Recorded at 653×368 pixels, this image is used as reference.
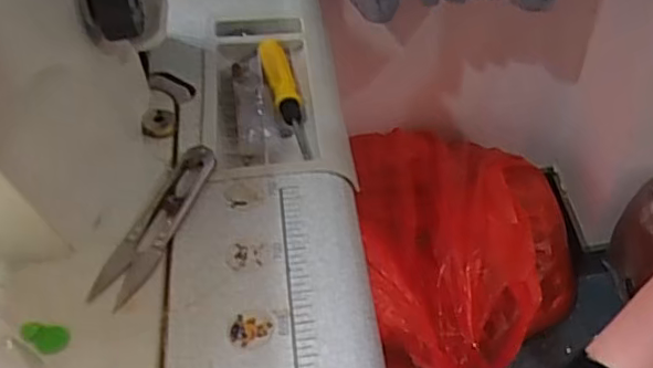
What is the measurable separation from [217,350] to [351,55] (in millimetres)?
767

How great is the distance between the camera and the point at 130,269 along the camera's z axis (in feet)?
1.278

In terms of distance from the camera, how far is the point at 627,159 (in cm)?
98.4

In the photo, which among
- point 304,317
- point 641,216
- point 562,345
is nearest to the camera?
point 304,317

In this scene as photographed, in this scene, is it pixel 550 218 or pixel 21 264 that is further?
pixel 550 218

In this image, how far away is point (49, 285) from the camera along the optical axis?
0.384m

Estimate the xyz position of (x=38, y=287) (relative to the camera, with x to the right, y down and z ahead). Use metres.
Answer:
(-0.155, 0.057, 0.383)

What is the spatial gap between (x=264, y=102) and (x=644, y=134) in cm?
69.2

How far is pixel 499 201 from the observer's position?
971mm

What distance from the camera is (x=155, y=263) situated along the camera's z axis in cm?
39.1

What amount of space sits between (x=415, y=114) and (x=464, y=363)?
1.554 ft

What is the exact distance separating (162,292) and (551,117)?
1.003m

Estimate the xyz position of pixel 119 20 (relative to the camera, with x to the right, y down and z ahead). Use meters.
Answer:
(-0.110, -0.088, 0.378)

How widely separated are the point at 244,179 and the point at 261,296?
9.4 centimetres

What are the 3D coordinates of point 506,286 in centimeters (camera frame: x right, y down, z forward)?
(24.0, 13.7, 85.4)

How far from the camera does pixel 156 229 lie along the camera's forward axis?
40.6 centimetres

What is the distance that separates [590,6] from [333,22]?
17.01 inches

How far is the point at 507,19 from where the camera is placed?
1040 millimetres

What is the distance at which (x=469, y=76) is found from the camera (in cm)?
113.1

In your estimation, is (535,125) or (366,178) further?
(535,125)

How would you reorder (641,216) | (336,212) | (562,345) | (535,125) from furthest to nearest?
(535,125), (562,345), (641,216), (336,212)

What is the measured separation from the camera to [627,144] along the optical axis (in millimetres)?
958

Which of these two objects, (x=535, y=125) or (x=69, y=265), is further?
(x=535, y=125)
